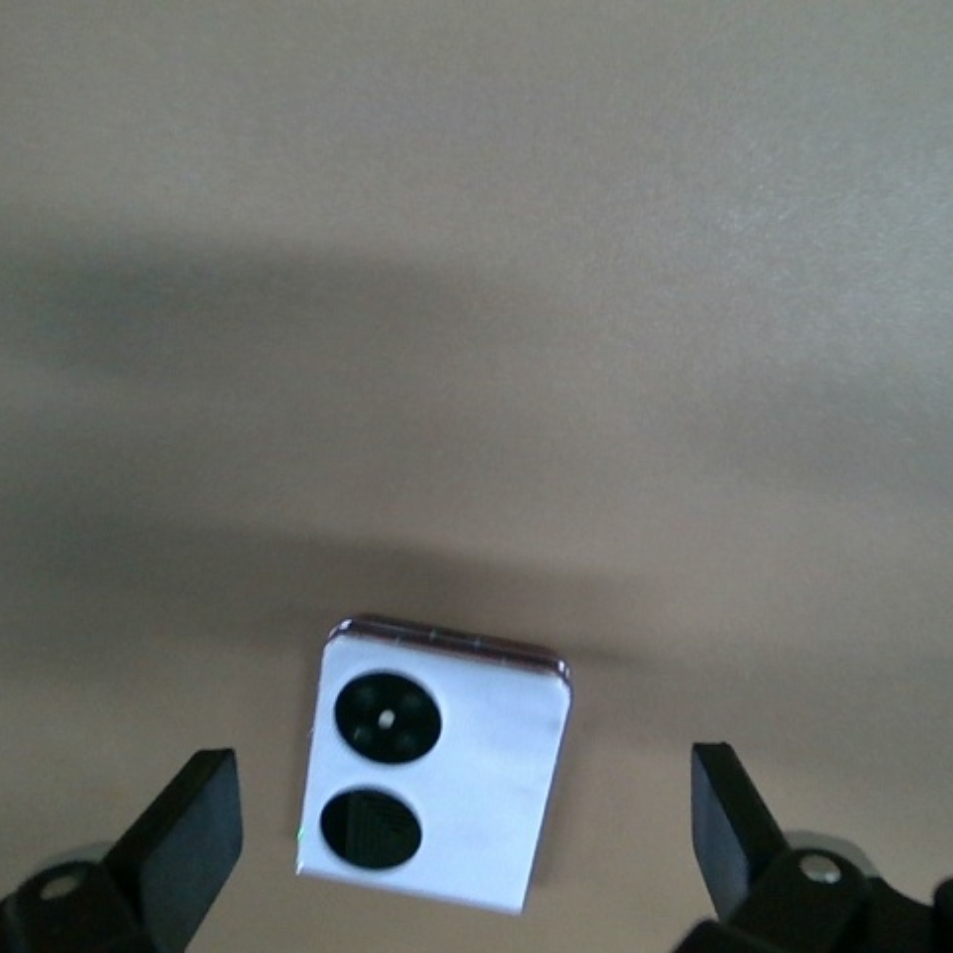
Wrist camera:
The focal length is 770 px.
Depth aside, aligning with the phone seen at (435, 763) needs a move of 12 millimetres left and 28 millimetres down.
